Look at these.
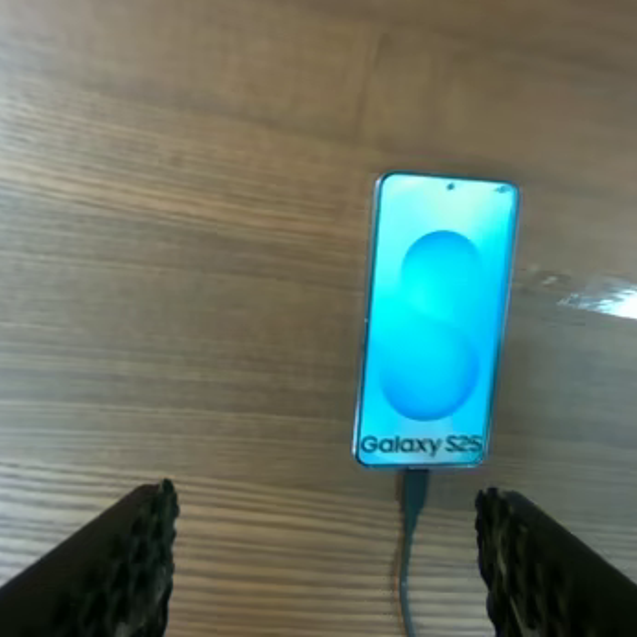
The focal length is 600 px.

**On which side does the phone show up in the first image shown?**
Right.

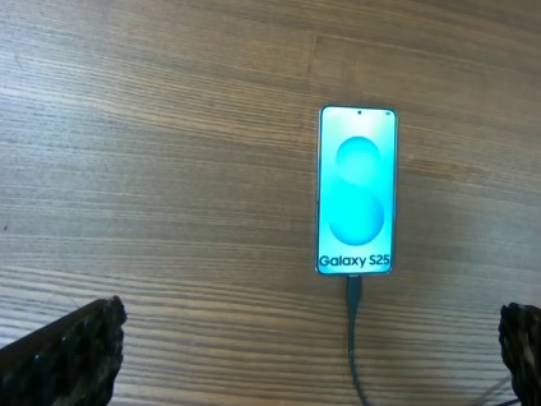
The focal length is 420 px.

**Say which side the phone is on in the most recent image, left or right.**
Right.

